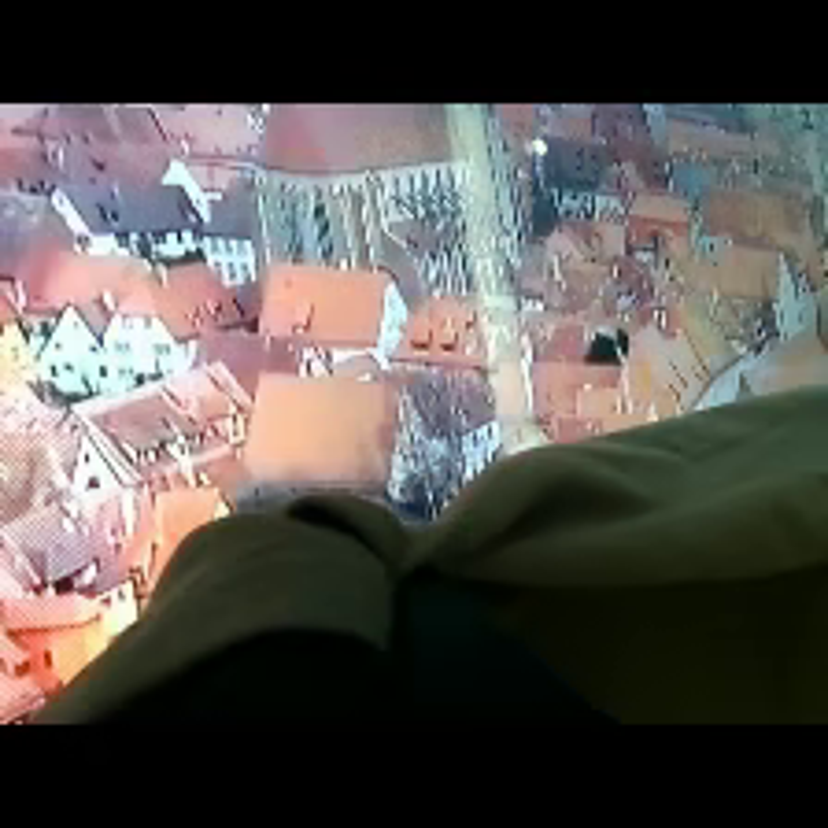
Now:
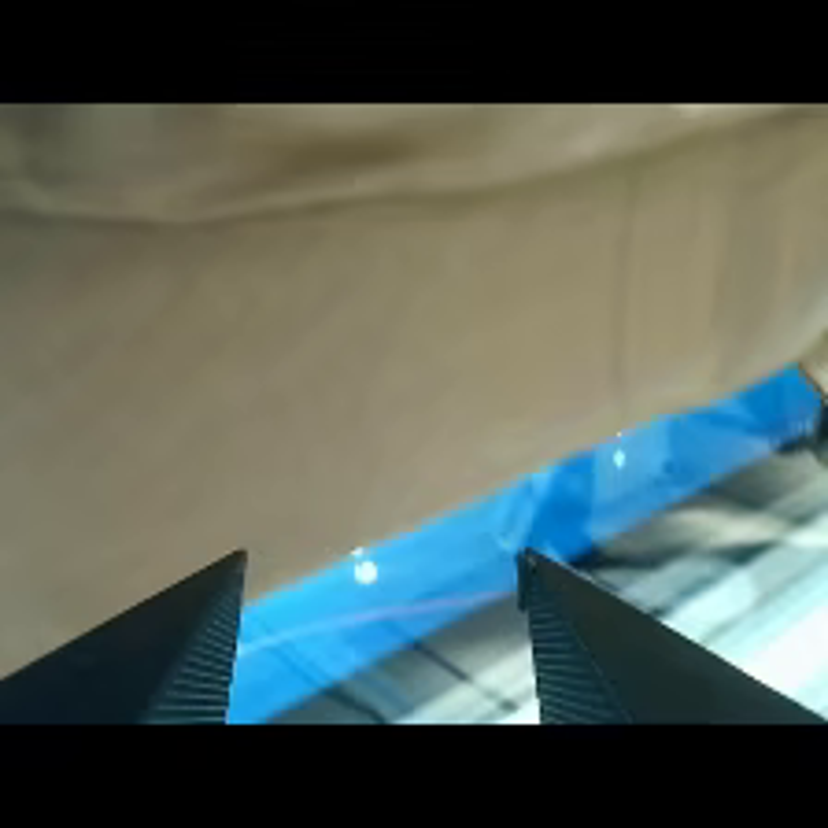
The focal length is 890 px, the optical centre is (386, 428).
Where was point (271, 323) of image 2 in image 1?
out of view
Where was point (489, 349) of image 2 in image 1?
out of view
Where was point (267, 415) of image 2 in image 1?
out of view
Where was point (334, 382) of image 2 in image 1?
out of view
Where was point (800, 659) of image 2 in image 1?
out of view
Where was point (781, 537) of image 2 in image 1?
out of view
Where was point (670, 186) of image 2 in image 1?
out of view
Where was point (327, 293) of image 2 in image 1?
out of view
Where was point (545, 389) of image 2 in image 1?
out of view
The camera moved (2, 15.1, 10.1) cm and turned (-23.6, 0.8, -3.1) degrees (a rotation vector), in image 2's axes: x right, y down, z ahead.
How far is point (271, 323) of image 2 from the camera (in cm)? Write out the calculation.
Match in image 1: out of view, so can't triangulate
Depth ≈ 27.1 cm
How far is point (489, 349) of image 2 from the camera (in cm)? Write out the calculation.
Match in image 1: out of view, so can't triangulate
Depth ≈ 32.2 cm
